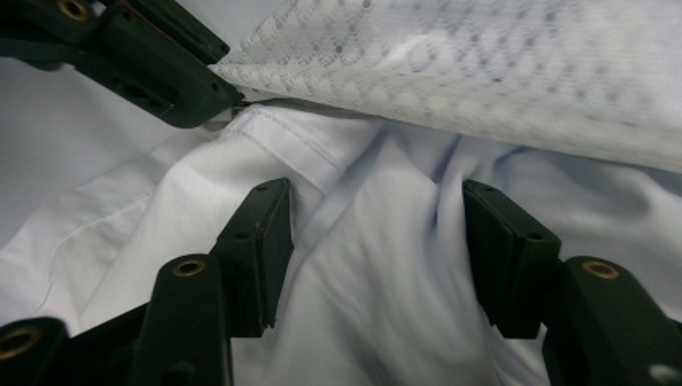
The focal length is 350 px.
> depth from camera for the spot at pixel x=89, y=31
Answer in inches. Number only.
3.2
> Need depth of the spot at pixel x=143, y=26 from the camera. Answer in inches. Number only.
3.5
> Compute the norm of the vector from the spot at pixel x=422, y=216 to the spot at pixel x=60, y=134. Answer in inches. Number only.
6.6
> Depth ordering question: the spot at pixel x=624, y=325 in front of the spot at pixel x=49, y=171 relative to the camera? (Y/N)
Y
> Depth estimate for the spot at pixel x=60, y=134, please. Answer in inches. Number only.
6.3
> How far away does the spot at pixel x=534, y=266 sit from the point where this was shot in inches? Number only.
2.9
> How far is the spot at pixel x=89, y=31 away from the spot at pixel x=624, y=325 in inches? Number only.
4.8
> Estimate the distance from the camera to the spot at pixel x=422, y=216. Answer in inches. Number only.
3.9
